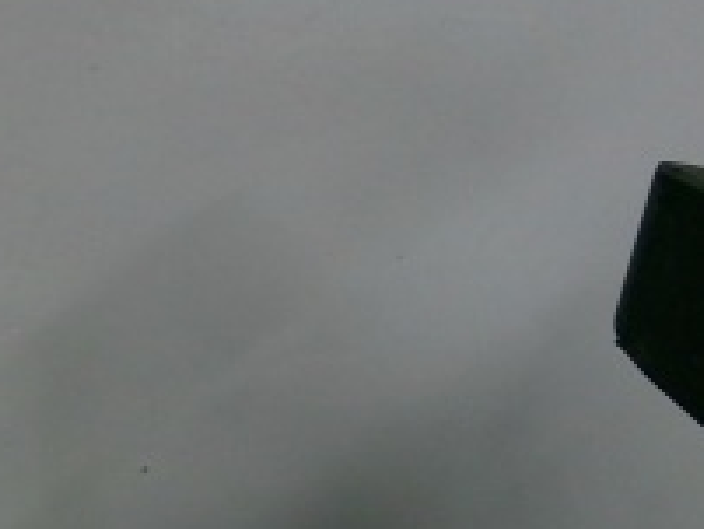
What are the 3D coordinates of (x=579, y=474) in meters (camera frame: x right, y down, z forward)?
(0.042, 0.039, 0.154)

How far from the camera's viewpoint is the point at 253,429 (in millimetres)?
146

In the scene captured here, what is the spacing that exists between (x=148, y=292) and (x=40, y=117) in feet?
0.137

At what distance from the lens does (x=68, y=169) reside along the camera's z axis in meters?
0.144

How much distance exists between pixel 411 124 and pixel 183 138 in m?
0.045

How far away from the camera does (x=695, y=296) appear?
9.0cm

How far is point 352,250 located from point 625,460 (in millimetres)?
64

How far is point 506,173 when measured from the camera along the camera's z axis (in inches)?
6.10

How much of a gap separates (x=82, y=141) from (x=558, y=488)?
11.3 centimetres

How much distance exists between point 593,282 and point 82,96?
10.6 cm

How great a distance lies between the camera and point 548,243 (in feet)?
0.509

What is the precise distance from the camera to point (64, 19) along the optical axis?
0.146 meters

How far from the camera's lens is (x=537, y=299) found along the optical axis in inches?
6.08

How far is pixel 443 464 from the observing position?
0.493 feet

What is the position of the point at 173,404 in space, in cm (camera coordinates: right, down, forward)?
(-3.5, 2.7, 14.5)

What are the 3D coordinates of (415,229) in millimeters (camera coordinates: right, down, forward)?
(11, -7, 152)

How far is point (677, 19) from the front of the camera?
161 mm

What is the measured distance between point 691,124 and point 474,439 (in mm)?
74
